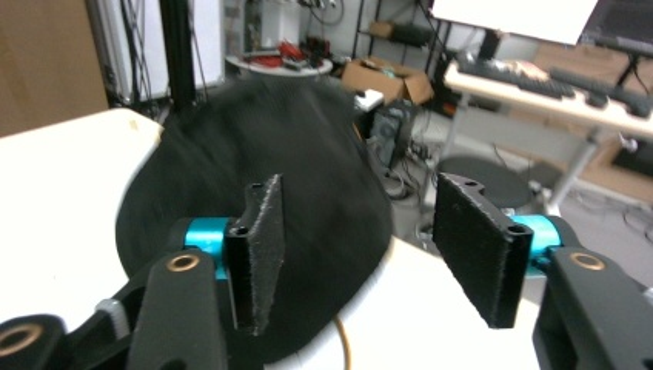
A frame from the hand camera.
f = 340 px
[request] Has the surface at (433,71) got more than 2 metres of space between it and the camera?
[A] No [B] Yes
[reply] B
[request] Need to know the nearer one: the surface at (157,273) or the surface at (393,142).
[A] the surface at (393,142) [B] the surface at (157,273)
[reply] B
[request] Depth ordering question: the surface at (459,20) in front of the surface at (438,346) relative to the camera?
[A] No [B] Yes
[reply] A
